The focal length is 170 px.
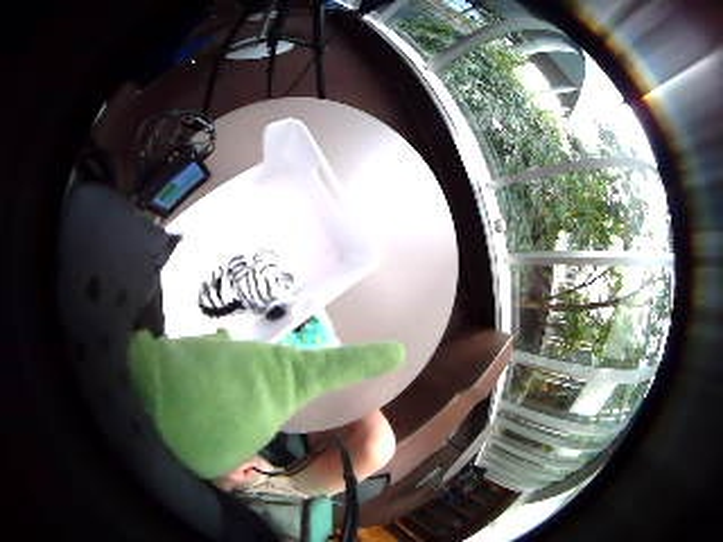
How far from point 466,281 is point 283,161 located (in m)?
1.611

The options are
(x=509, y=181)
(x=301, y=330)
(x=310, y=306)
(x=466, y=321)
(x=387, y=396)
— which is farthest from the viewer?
(x=466, y=321)

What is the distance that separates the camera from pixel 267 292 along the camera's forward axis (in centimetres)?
24.9

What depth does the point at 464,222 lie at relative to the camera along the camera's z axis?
1311 millimetres

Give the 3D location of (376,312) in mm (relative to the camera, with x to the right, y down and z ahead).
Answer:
(23, 131, 421)

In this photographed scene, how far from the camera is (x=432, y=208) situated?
0.525 m

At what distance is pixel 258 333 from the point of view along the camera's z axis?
8.82 inches

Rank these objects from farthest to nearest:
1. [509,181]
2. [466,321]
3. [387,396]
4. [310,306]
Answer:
[466,321], [509,181], [387,396], [310,306]

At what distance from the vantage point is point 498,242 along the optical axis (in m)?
1.193

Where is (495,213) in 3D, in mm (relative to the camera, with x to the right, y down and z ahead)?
(1097, -407, 1200)

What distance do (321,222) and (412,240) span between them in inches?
10.43

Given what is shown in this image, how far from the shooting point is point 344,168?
38.7cm

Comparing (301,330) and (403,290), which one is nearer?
(301,330)

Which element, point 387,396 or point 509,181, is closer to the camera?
point 387,396

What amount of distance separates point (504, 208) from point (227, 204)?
1781 millimetres

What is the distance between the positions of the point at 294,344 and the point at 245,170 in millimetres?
365

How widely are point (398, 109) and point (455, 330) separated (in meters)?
2.077

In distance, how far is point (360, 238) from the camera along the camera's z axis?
255 mm

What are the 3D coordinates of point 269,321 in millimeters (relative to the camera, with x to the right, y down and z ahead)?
(-157, 99, 244)

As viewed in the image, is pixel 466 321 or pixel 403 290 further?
pixel 466 321

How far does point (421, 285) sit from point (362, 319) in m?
0.207

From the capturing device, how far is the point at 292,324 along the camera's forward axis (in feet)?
0.628

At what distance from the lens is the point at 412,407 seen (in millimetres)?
725
